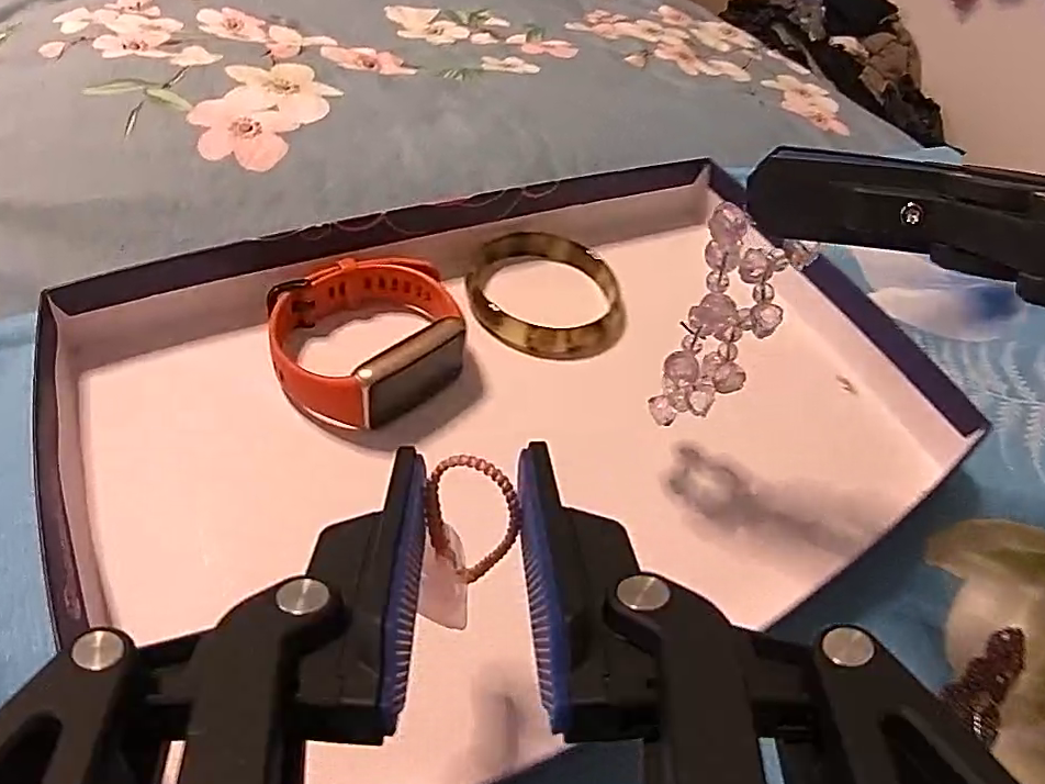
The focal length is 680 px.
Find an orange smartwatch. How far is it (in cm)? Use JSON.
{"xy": [419, 366], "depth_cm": 20.8}
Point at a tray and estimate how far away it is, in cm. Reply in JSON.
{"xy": [188, 490], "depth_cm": 18.5}
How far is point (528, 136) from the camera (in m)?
0.502
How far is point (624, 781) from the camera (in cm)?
13.5
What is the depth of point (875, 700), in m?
0.054
